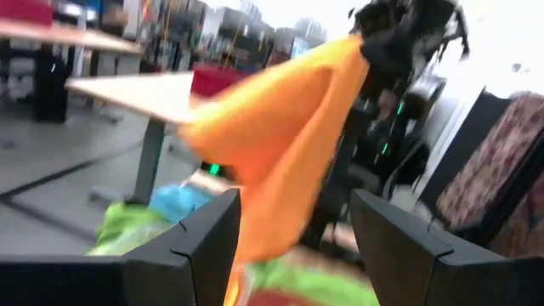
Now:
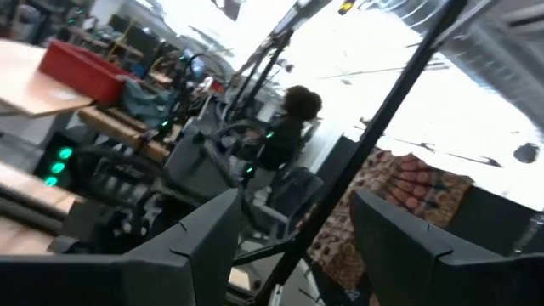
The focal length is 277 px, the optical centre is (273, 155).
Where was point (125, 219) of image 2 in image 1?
moved
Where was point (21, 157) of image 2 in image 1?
[185, 163]
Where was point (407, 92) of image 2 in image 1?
out of view
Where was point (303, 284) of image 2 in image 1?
hidden
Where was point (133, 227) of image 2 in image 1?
hidden
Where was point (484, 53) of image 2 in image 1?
out of view
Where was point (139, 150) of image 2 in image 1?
hidden
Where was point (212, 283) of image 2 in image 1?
on the gripper
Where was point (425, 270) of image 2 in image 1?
on the gripper
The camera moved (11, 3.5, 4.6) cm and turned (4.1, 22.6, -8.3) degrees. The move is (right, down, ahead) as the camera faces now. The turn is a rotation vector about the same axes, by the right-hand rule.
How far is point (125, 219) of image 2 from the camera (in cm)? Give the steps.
Same point in image 1: it moved, so can't triangulate
Estimated depth ≈ 24.8 cm
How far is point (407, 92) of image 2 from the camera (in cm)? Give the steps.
Same point in image 1: out of view, so can't triangulate
Estimated depth ≈ 64.7 cm
